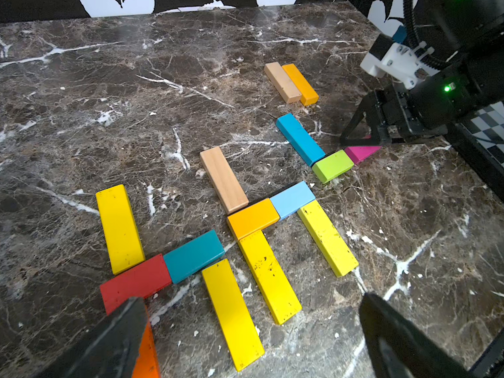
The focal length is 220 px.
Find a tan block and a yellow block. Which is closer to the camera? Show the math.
Tan block: pixel (222, 180), depth ≈ 29.0 cm
Yellow block: pixel (232, 312), depth ≈ 22.1 cm
Depths: 22.1 < 29.0
Closer to the camera: yellow block
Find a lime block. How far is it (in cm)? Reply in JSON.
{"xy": [332, 165], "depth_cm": 33.3}
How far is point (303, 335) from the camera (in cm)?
23.5
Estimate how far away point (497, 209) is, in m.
0.374
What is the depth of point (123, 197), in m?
0.256
